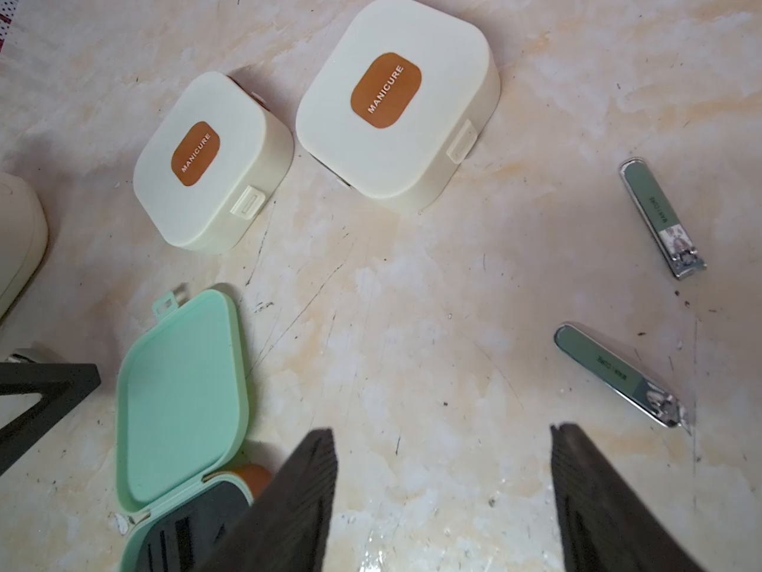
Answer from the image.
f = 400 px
The planar move that aligns the end effector with the small clipper seen at [645, 190] is 4 inches right and 1 inch up.
Along the tool axis, the small clipper seen at [645, 190] sits beyond the tool tip by 5 inches.
